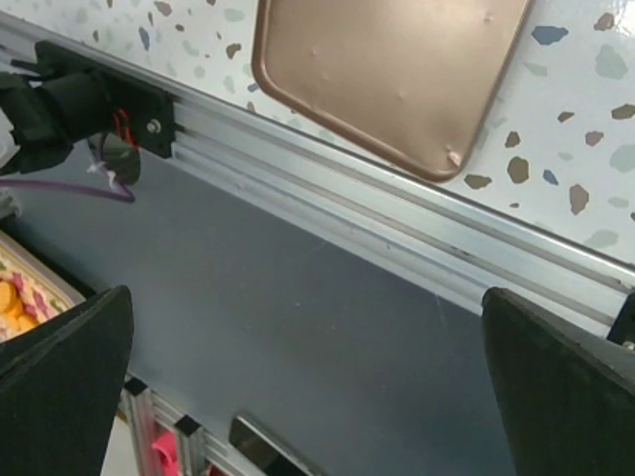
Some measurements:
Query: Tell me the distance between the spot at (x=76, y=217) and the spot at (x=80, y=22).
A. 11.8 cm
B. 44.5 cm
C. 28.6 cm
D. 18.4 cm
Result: C. 28.6 cm
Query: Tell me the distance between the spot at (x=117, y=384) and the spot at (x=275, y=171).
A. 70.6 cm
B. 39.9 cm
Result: B. 39.9 cm
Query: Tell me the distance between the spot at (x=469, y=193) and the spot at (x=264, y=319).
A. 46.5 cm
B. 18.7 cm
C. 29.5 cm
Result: C. 29.5 cm
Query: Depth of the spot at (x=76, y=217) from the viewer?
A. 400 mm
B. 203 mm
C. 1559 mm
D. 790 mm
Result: D. 790 mm
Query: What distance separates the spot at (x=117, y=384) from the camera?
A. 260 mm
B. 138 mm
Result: B. 138 mm
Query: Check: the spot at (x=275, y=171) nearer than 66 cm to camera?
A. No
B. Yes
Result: B. Yes
